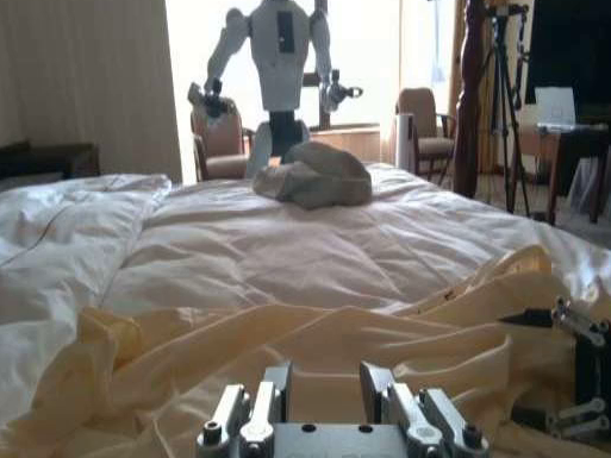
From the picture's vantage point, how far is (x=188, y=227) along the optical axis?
1069 mm

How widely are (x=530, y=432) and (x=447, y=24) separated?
514.2 cm

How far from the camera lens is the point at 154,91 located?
10.597ft

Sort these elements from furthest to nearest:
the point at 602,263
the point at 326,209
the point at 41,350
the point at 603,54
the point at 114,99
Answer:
the point at 603,54
the point at 114,99
the point at 326,209
the point at 602,263
the point at 41,350

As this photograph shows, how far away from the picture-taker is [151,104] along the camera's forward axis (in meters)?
3.23

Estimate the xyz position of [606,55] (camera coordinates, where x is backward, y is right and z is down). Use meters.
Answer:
(-3.693, 2.874, -1.241)

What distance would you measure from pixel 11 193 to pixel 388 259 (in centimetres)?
109.3

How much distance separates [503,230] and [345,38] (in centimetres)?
425.3

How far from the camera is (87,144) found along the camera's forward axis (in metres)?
3.02

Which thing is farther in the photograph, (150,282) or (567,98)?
(567,98)

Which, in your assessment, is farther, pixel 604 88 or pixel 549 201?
pixel 604 88

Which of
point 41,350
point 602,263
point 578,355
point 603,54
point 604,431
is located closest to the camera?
point 604,431

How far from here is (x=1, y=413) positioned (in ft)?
1.45

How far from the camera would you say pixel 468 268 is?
2.502 feet

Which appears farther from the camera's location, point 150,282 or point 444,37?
point 444,37

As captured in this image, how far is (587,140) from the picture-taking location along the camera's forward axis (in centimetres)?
318.9

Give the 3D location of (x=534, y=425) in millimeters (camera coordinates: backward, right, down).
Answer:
(-411, 251, 161)

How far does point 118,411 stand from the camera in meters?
0.45

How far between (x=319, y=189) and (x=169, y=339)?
0.80m

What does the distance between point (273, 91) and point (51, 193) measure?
3.357 ft

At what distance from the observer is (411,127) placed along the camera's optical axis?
3659 millimetres

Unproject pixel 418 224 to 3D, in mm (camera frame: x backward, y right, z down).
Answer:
(-1007, 295, -9)

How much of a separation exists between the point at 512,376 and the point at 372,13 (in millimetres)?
4872
